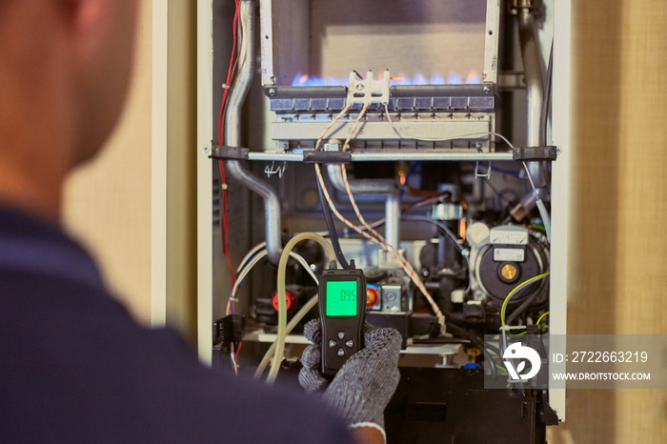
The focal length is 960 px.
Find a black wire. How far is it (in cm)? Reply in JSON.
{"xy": [332, 229], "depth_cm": 109.0}
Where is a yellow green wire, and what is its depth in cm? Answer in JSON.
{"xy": [515, 291], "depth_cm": 111.3}
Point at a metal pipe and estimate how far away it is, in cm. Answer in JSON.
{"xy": [532, 84], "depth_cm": 110.3}
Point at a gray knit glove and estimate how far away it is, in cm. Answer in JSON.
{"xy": [355, 374], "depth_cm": 88.8}
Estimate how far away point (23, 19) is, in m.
0.569
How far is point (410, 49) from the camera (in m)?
1.172
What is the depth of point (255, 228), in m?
1.239
